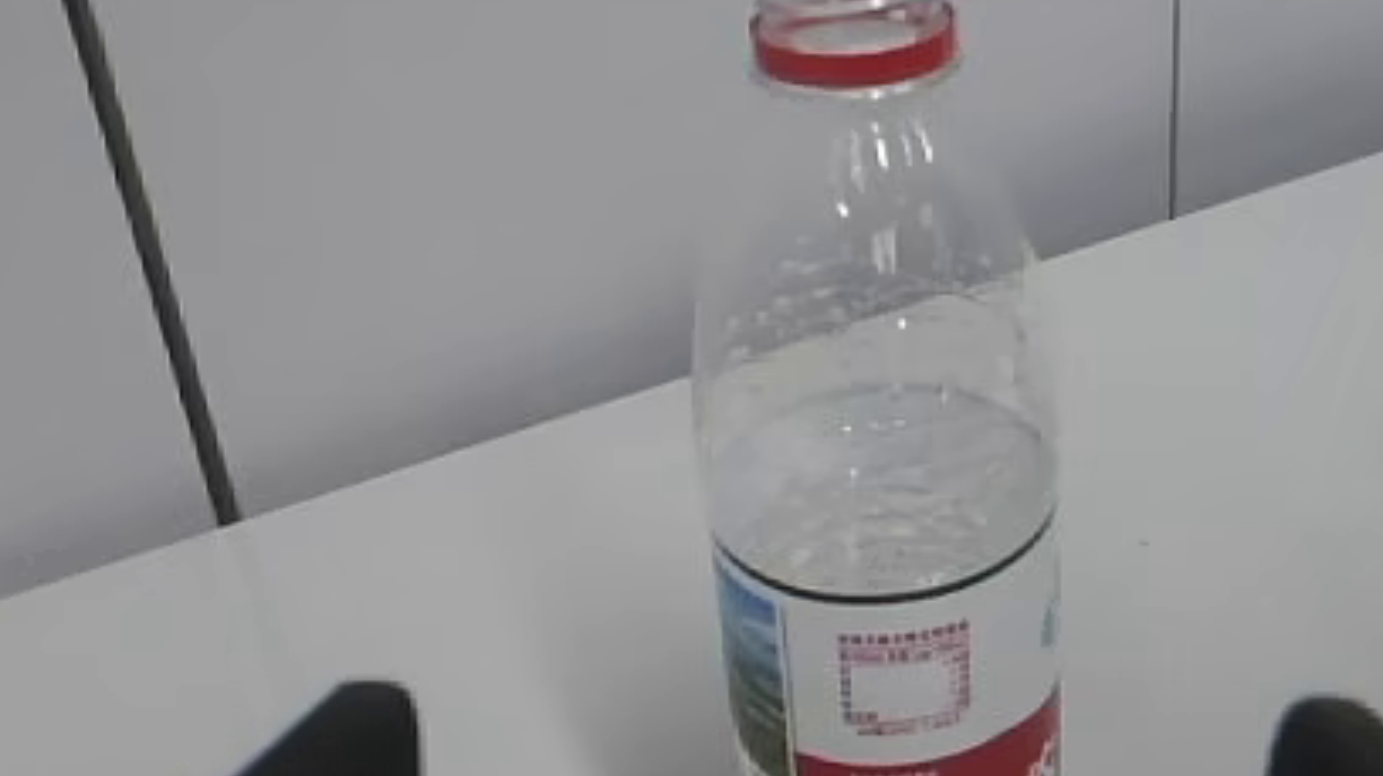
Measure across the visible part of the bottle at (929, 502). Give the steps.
True size ≈ 5.5 cm
Edge pixels: (713, 524), (1053, 490)
Apparent size = √((1053 - 713)² + (524 - 490)²) = 342 px
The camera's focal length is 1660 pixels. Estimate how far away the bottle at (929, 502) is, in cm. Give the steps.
Distance = focal length × true size / apparent size = 1660 × 5.5 / 342 = 26.7 cm
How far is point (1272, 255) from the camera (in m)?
0.61
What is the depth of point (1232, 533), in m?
0.47
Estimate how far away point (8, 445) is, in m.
0.51
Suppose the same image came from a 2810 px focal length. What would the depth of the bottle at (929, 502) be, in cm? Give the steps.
Distance = focal length × true size / apparent size = 2810 × 5.5 / 342 = 45.2 cm
